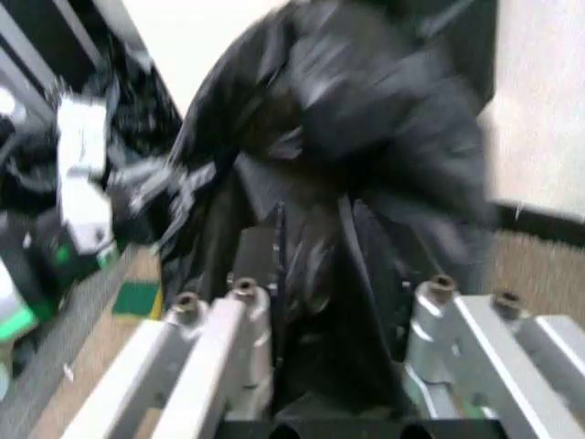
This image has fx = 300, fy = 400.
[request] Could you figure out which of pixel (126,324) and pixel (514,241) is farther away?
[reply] Pixel (126,324)
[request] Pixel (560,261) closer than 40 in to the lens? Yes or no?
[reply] Yes
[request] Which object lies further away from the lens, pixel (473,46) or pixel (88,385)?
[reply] Pixel (88,385)
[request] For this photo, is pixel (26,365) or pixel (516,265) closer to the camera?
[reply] Pixel (516,265)
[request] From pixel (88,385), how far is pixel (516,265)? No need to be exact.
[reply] Approx. 33 in
